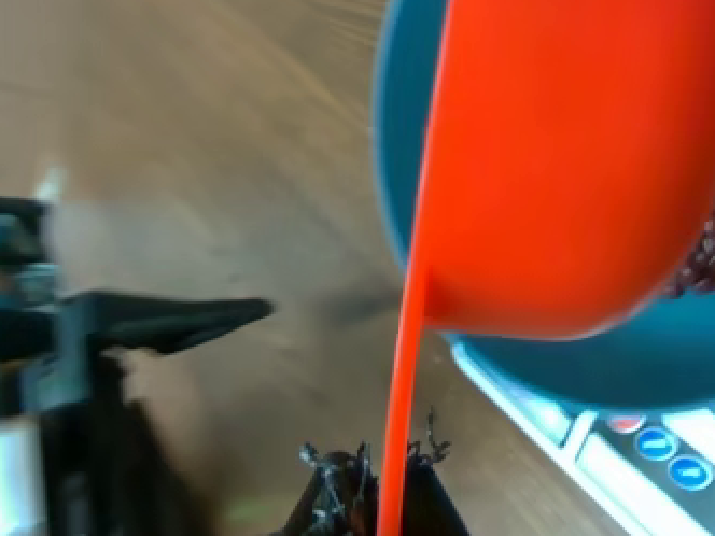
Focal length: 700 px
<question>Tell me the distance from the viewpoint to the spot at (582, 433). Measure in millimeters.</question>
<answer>~264 millimeters</answer>
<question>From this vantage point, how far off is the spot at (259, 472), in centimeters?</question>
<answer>~49.4 centimeters</answer>
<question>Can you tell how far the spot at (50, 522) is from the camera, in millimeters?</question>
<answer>~279 millimeters</answer>
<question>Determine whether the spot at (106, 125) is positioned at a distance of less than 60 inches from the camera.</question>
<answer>yes</answer>
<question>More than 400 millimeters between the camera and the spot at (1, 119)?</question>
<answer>yes</answer>
